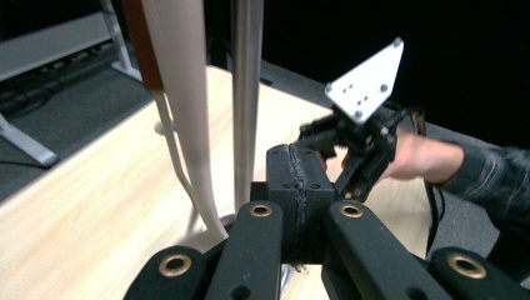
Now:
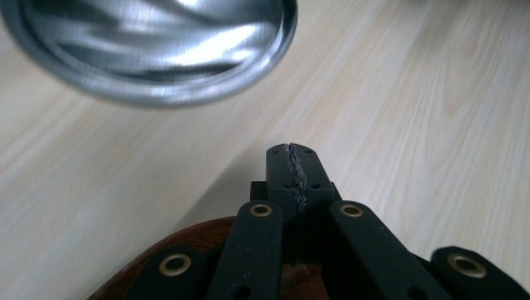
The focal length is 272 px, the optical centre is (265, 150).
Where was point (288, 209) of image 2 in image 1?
on the gripper
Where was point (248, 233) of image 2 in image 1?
on the gripper
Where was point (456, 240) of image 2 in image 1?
out of view
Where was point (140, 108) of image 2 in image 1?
out of view
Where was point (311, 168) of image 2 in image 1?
on the gripper
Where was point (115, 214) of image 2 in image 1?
out of view
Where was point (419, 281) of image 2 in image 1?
on the gripper
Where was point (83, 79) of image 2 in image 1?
out of view
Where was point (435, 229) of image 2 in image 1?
out of view
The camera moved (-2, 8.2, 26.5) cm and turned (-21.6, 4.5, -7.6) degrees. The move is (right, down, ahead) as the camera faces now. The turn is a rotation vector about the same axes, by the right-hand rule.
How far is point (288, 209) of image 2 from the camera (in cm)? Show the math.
Same point in image 1: it moves with the camera, so can't triangulate
Depth ≈ 7.7 cm
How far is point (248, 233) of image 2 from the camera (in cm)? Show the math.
Same point in image 1: it moves with the camera, so can't triangulate
Depth ≈ 6.3 cm
